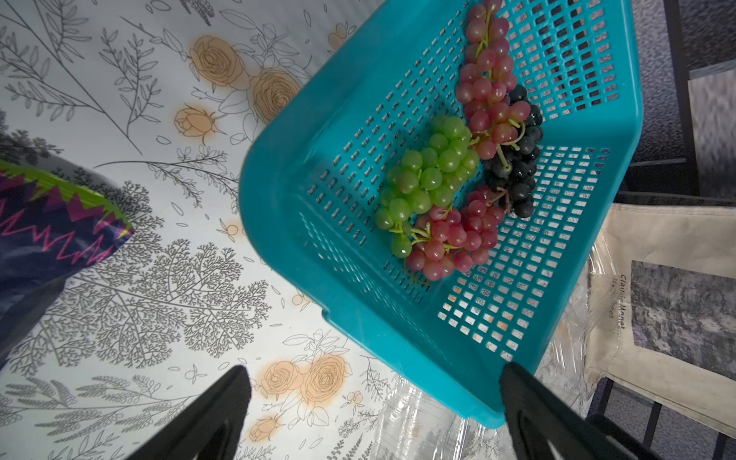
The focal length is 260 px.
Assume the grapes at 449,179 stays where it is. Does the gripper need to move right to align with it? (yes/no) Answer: yes
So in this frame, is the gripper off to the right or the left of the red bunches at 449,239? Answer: left
